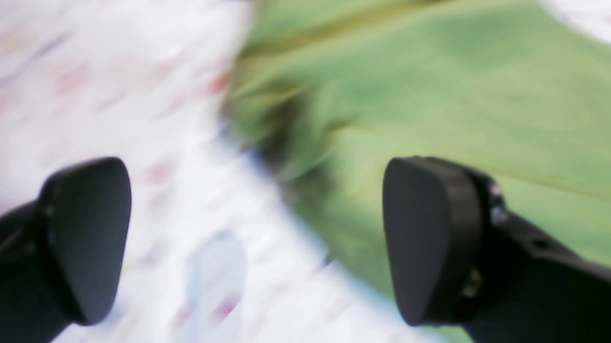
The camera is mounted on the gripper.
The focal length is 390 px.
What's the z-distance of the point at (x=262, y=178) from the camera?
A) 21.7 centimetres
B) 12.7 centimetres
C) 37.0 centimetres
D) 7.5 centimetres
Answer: A) 21.7 centimetres
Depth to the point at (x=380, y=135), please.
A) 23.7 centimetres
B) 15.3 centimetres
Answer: A) 23.7 centimetres
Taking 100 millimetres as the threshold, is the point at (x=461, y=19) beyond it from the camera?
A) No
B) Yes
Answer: B) Yes
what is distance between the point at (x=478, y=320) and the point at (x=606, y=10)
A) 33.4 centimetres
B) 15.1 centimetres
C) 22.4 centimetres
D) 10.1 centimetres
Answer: A) 33.4 centimetres
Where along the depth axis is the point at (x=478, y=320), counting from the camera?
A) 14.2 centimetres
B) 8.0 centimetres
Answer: B) 8.0 centimetres
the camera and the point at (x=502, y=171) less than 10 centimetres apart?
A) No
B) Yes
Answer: A) No
